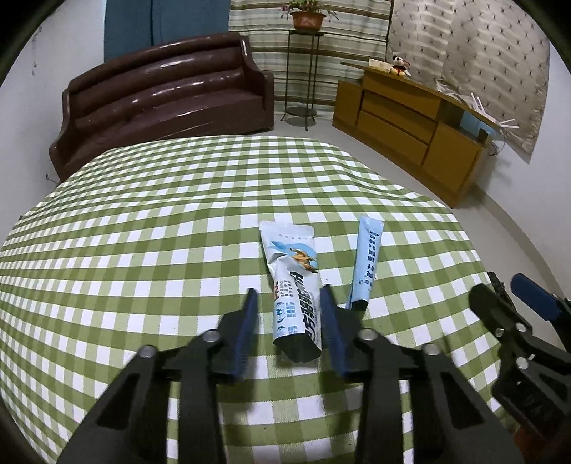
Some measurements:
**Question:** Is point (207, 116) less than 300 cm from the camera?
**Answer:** Yes.

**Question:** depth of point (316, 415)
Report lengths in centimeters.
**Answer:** About 9.2 cm.

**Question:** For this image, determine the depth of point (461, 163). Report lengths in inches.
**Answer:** About 38.4 in.

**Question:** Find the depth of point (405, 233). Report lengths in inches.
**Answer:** About 7.1 in.

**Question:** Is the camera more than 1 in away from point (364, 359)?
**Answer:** Yes.

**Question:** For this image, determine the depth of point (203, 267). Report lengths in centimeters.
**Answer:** About 15.3 cm.

